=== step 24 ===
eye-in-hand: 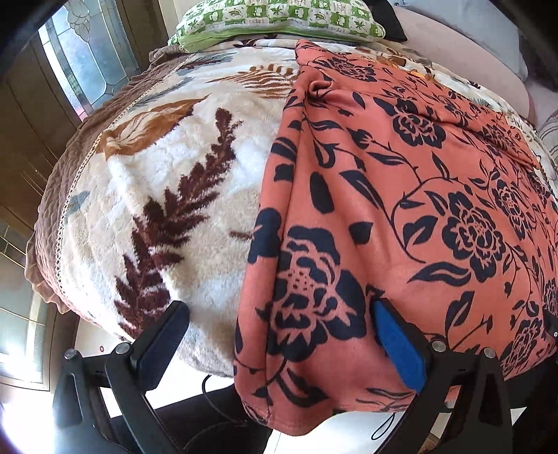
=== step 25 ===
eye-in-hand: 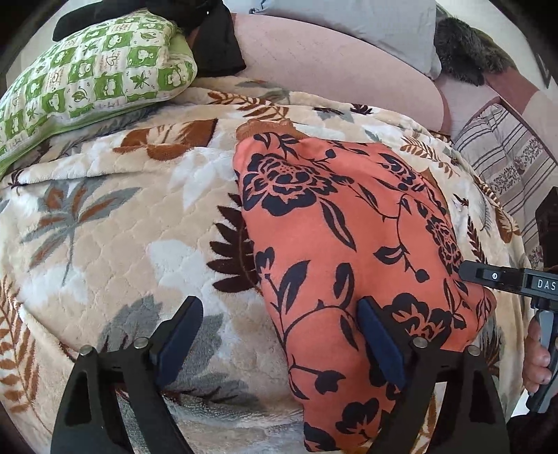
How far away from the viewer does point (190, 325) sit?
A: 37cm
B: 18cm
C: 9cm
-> C
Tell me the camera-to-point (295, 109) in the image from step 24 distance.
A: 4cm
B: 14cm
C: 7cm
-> B
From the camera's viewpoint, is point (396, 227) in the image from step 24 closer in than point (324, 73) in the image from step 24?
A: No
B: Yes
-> B
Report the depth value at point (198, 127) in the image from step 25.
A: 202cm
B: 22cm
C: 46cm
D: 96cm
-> B
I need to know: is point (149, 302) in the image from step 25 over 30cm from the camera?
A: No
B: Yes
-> A
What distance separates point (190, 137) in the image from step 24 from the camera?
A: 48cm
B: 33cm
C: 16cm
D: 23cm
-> C
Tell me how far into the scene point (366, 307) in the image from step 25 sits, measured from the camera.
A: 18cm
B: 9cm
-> B
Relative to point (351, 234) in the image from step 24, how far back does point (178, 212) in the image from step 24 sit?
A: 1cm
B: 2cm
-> B
